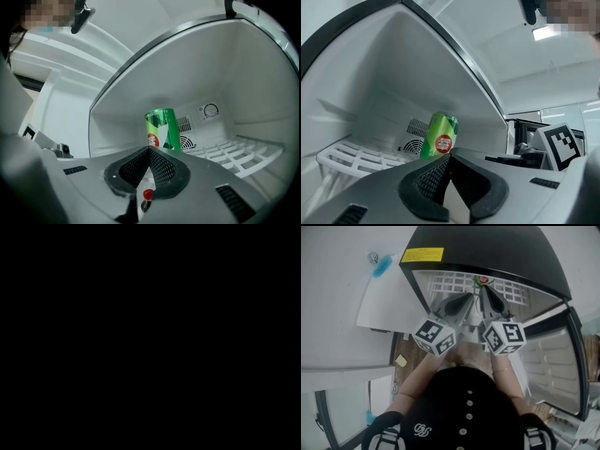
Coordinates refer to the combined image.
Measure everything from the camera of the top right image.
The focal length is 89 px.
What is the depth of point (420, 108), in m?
0.279
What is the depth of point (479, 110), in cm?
21.2
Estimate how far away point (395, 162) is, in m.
0.122
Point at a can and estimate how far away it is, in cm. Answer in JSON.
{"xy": [440, 135], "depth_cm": 16.2}
